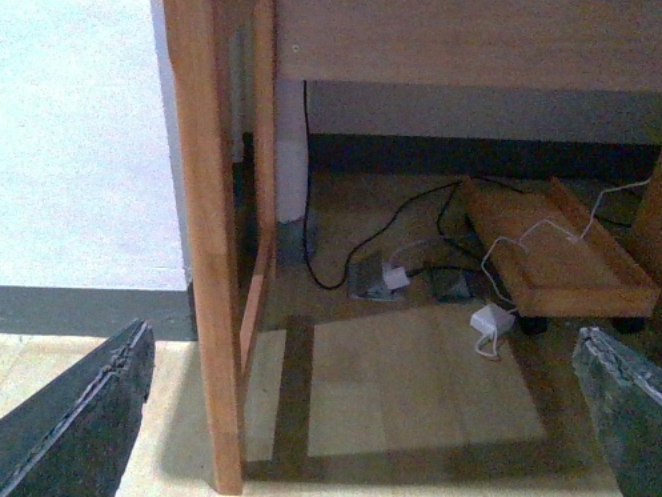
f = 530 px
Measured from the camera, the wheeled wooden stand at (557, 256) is 1.086 metres away.
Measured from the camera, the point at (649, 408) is 0.084 metres away.
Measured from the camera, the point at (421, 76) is 0.861 metres away.
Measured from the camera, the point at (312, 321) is 1.057 metres away.
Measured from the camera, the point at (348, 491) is 0.747 metres away.
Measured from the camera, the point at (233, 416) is 0.620 metres away.
